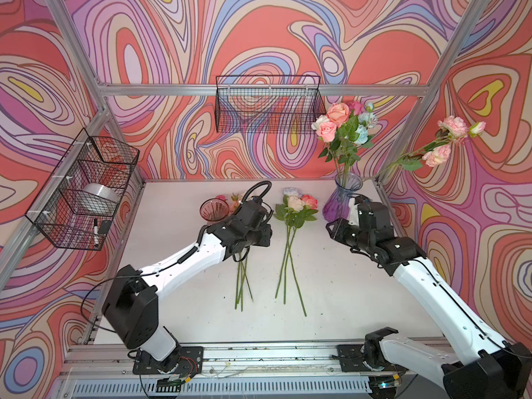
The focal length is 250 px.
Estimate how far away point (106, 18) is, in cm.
76.1
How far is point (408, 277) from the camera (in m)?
0.502
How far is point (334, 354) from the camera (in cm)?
75.9
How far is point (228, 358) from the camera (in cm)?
76.2
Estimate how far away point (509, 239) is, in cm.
65.0
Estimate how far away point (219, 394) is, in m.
0.699
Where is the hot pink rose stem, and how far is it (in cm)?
(357, 107), 88.1 cm
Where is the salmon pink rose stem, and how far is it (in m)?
(338, 113), 0.779 m
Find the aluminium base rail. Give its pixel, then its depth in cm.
(307, 369), 73.8 cm
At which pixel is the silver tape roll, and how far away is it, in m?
(95, 192), 0.749 m
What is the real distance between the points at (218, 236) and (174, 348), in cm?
32.4
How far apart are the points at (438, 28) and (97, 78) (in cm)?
114.4
